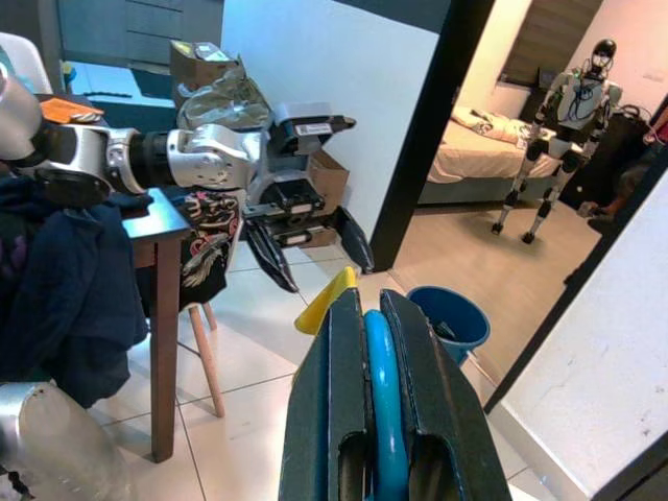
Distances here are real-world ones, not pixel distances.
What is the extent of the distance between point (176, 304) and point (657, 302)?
104.7 cm

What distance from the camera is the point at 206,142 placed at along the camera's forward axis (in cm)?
42.6

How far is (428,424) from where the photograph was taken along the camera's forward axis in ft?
0.21

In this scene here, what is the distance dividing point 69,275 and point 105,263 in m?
0.05

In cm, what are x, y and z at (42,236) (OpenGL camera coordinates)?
(-40.6, 1.2, -59.4)

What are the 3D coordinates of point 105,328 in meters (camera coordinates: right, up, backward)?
(-0.344, -0.127, -0.645)

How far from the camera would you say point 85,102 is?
42.18 inches

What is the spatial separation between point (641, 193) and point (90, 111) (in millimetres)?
1298

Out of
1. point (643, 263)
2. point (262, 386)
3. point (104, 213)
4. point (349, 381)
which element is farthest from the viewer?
point (262, 386)

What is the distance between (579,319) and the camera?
1.10 metres

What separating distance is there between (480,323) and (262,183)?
3.687 ft

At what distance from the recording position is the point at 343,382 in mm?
71

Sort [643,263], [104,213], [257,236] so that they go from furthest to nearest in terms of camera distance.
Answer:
[643,263] > [104,213] > [257,236]

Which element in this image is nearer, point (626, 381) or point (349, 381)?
point (349, 381)

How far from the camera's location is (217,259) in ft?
3.15

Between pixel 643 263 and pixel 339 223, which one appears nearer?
pixel 339 223

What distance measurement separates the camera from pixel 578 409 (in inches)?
44.27

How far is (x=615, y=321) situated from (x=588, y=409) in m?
0.26

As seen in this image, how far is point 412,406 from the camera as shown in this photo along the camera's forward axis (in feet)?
0.22

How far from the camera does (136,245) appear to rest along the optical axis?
677 millimetres

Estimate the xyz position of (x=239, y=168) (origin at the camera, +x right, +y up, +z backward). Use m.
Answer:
(-0.094, 0.078, -0.432)

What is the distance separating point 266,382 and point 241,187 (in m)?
0.99

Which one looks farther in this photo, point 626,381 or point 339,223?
point 626,381
